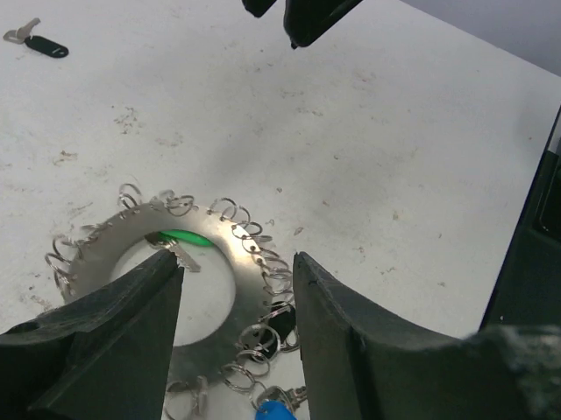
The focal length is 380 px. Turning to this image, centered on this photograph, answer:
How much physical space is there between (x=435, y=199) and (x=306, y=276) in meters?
0.30

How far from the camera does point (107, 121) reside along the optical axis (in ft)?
1.13

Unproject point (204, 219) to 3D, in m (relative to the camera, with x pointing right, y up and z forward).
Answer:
(-0.062, -0.008, 0.305)

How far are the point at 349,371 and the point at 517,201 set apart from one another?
16.37 inches

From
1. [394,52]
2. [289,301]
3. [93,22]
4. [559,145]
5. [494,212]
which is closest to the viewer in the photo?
[289,301]

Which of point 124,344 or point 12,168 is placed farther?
point 12,168

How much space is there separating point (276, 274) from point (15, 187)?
21.7 cm

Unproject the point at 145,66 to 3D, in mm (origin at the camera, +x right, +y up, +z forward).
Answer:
(-147, 157, 404)

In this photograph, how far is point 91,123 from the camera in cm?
33.8

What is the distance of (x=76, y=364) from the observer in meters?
0.06

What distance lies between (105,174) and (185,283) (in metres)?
0.12

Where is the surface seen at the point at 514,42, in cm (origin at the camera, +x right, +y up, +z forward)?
(37.6, 27.1, 64.5)

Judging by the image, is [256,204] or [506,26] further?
[506,26]

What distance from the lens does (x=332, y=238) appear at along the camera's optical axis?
32.5 cm

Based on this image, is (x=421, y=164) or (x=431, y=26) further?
(x=431, y=26)

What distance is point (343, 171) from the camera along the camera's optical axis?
14.80 inches

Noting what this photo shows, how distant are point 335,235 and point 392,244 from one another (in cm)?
5.1

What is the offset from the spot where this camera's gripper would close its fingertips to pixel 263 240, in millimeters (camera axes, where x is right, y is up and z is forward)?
(4, -6, 160)

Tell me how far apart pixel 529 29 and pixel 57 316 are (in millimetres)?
763

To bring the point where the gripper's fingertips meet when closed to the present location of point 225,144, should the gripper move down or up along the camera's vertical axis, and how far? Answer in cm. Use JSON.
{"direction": "up", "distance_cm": 8.1}

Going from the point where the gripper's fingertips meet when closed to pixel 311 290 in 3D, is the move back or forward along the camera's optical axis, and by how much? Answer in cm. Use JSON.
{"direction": "back", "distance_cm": 4.4}

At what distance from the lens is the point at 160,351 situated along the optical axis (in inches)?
4.52

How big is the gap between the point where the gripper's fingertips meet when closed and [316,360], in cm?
6.4

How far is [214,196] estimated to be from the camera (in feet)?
1.05

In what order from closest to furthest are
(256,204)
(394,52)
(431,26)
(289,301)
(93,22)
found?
(289,301) → (256,204) → (93,22) → (394,52) → (431,26)

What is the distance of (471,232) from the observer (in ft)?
1.20

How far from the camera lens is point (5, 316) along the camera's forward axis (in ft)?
0.74
